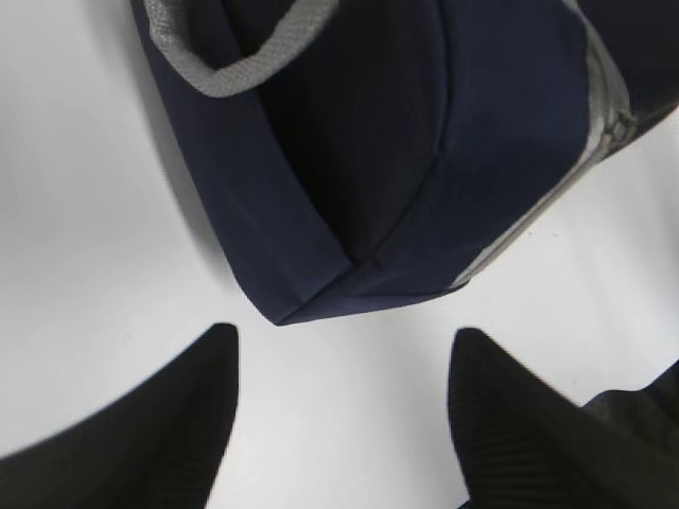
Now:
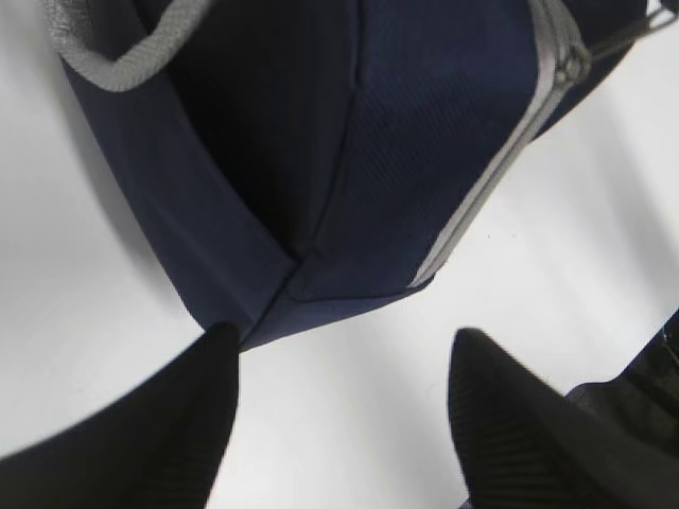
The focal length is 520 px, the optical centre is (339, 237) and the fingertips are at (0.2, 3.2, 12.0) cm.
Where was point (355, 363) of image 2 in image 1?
[387, 348]
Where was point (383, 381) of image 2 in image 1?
[411, 368]
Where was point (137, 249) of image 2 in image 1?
[200, 232]
